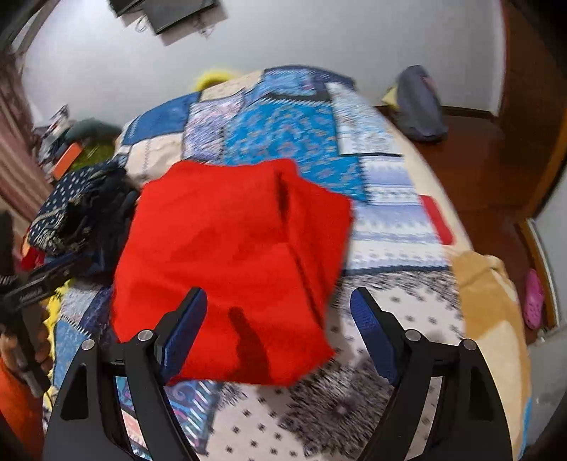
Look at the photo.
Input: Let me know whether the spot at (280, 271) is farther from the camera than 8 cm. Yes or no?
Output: yes
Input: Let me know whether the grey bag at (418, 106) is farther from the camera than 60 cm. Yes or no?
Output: yes
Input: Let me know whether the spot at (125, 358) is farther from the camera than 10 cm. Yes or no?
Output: no
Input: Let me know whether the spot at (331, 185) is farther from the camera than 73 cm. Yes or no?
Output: no
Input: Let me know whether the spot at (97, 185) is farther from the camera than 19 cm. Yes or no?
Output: yes
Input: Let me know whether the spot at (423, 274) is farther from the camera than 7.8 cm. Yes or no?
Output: yes
